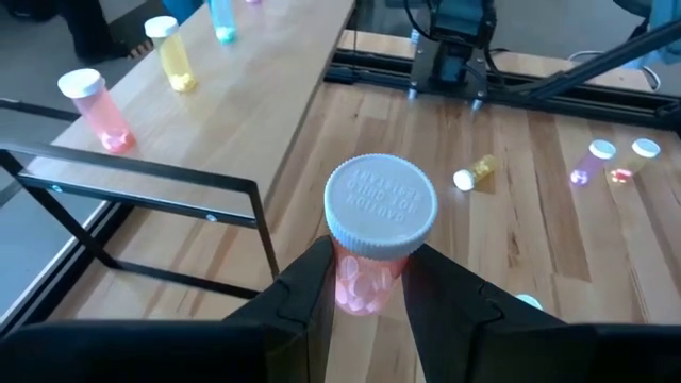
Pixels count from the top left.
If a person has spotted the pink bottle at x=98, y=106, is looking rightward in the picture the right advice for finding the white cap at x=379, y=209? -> yes
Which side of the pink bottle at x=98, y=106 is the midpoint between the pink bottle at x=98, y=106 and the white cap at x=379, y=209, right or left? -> right
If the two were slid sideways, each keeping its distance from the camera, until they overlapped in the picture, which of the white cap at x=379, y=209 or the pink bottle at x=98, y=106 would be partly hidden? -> the pink bottle
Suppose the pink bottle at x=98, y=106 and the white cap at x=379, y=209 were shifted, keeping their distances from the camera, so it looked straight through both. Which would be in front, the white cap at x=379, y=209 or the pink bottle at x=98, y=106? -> the white cap
